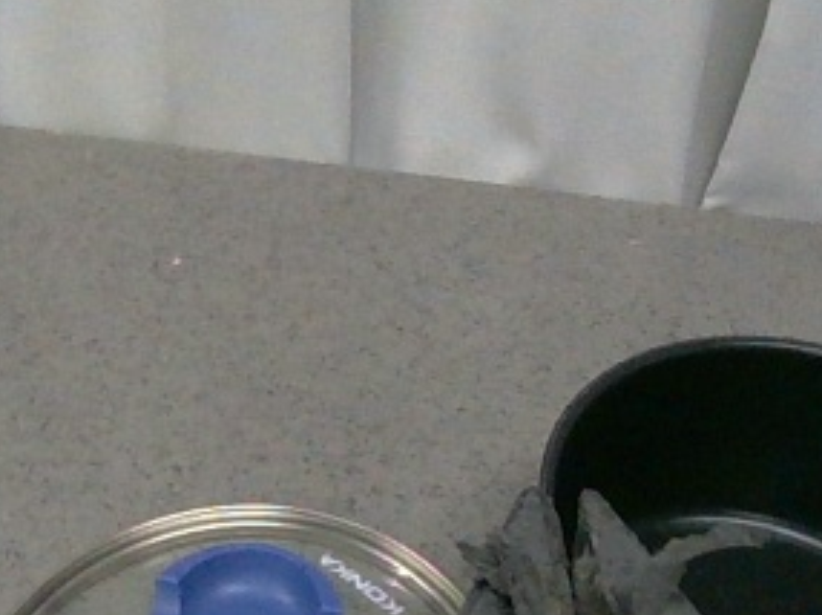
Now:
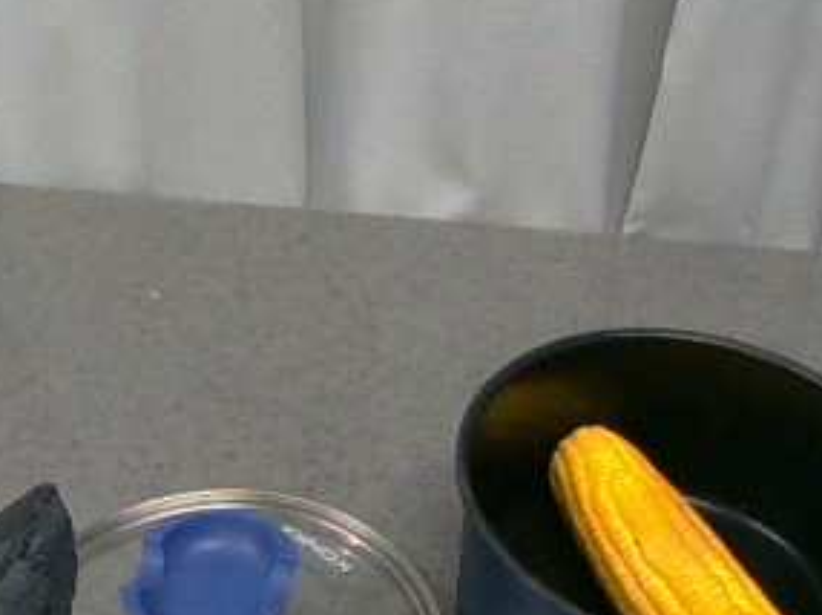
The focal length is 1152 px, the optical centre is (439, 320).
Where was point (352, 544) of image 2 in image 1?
[401, 576]
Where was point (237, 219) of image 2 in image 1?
[271, 177]
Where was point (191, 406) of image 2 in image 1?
[216, 397]
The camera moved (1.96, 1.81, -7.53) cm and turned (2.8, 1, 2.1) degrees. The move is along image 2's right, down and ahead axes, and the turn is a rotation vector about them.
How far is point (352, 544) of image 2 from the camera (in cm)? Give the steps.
In image 1: (401, 576)
Lens distortion: small
With the camera's turn undone = (401, 576) rotated by (-2.8, -1, -2.1) degrees = (391, 638)
Shift in y = 638 - 544 = 94 px
Pixels from centre = 638 - 320 = 318 px
Depth = (focal length × move down - pixels from centre × move ahead) / shift = (1152 × 1.81 - 318 × (-7.53)) / 94 = (2085.12 - (-2394.54)) / 94 = 4479.66 / 94 = 47.7 cm
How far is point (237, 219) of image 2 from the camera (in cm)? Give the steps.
In image 1: (271, 177)
Lens distortion: small
With the camera's turn undone = (271, 177) rotated by (-2.8, -1, -2.1) degrees = (247, 240)
Shift in y = 240 - 219 = 21 px
Pixels from centre = 240 - 320 = -80 px
Depth = (focal length × move down - pixels from centre × move ahead) / shift = (1152 × 1.81 - (-80) × (-7.53)) / 21 = (2085.12 - 602.4) / 21 = 1482.72 / 21 = 70.6 cm
